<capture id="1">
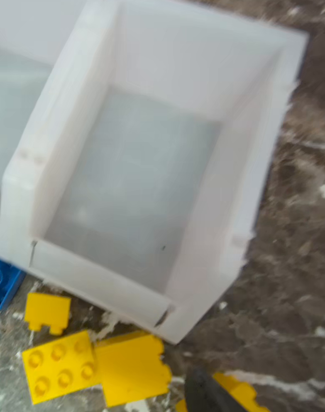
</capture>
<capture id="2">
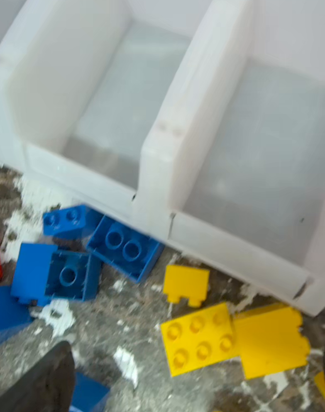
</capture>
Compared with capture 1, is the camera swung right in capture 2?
no

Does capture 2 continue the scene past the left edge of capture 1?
yes

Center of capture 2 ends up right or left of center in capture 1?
left

